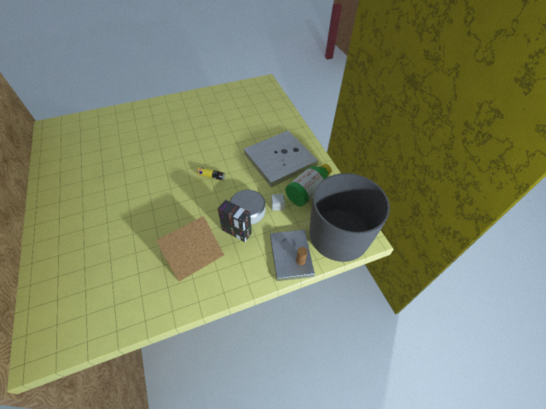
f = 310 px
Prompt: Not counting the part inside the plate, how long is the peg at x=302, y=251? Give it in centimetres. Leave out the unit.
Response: 4.3

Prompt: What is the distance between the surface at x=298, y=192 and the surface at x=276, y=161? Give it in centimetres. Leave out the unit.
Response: 14.2

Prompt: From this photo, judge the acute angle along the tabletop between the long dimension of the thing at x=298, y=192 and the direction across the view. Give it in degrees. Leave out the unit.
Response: 46

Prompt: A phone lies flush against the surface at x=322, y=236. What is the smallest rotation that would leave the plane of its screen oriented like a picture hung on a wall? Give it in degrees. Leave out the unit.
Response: 3

